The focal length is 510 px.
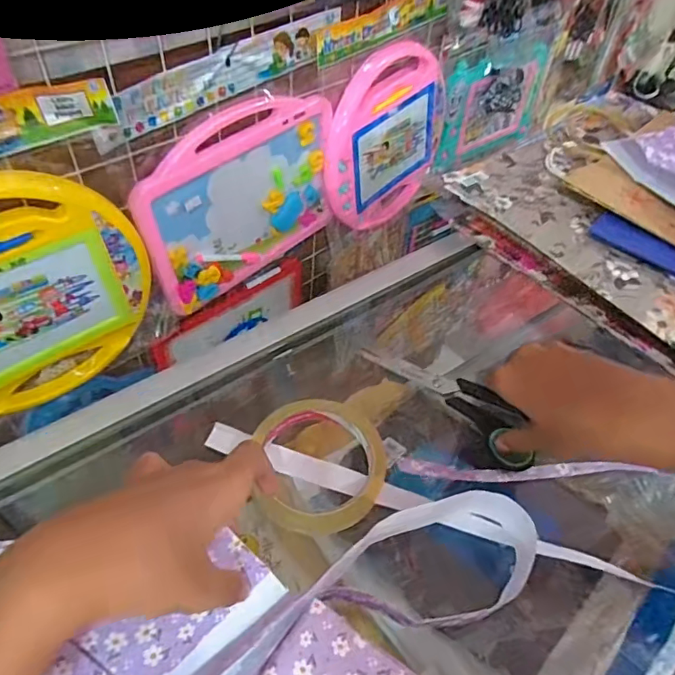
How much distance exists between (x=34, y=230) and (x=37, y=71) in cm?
14.1

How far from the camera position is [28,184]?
478mm

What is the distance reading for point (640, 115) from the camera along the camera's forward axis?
2.010 feet

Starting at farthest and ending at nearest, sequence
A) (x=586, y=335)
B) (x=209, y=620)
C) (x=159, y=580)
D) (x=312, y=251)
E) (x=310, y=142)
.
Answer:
(x=312, y=251) → (x=310, y=142) → (x=586, y=335) → (x=209, y=620) → (x=159, y=580)

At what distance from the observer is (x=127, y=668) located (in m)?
0.245

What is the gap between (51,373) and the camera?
2.043 ft

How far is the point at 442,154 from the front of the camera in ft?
3.035

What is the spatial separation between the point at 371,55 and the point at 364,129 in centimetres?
9.3

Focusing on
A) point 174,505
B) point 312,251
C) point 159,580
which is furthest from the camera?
point 312,251

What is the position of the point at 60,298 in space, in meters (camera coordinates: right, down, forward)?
(-0.301, -0.042, 0.556)

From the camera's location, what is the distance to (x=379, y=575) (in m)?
0.458

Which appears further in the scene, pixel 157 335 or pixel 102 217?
pixel 157 335

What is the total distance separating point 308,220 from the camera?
2.591ft

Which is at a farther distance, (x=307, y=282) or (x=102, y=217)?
(x=307, y=282)

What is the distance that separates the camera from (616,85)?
1.968 metres

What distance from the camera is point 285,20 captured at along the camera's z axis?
1.919ft

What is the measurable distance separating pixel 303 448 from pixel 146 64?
42.8cm

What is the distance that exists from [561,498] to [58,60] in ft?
2.055

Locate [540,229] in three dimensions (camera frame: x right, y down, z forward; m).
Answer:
(0.196, -0.104, 0.495)

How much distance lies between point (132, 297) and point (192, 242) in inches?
4.11

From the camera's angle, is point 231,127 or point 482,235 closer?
point 482,235

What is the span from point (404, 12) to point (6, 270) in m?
0.588

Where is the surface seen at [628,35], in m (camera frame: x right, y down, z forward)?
(1.011, -1.052, 1.783)
